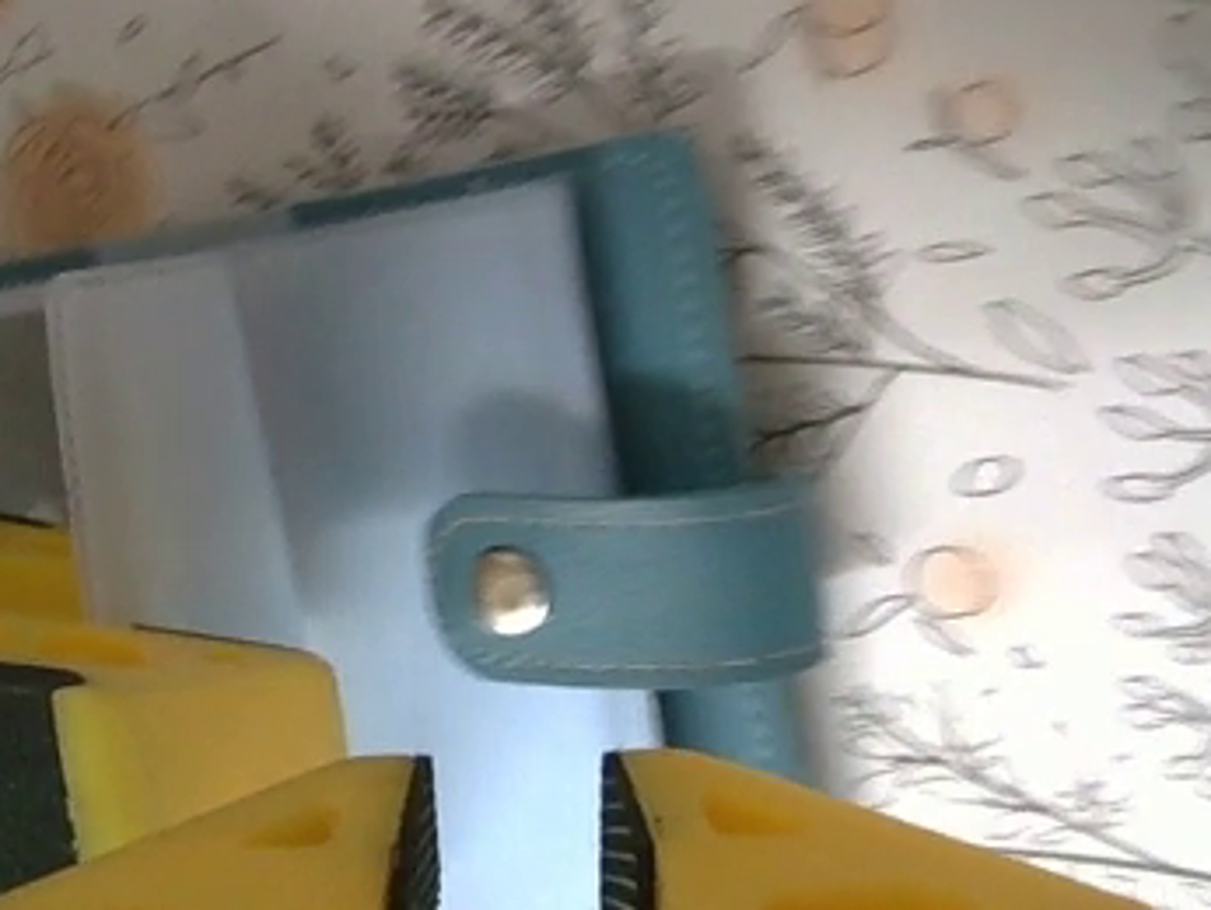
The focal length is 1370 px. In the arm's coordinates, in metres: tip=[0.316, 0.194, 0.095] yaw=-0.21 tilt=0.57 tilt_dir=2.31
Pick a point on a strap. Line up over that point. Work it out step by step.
Strap: pixel (617, 593)
Where the gripper would land: (760, 575)
Error right in the picture ≈ -0.015 m
Error up in the picture ≈ -0.003 m
Picture right, in the arm's axes = (cos(yaw), sin(yaw)) = (cos(-0.21), sin(-0.21)) = (0.978, -0.208)
Picture up, in the arm's axes = (-sin(yaw), cos(yaw)) = (0.208, 0.978)
Move = error right × picture right + error up × picture up = -0.015 × (0.978, -0.208) + (-0.003) × (0.208, 0.978) = (-0.015, 0.000) m
Goal = tip + move = (0.316, 0.194) + (-0.015, 0.000) = (0.301, 0.194) m
Length of the move = √((-0.015)² + 0.000²) = 0.015 m
Lined up before the move (within 0.02 m)? 0.015 < 0.02, so yes
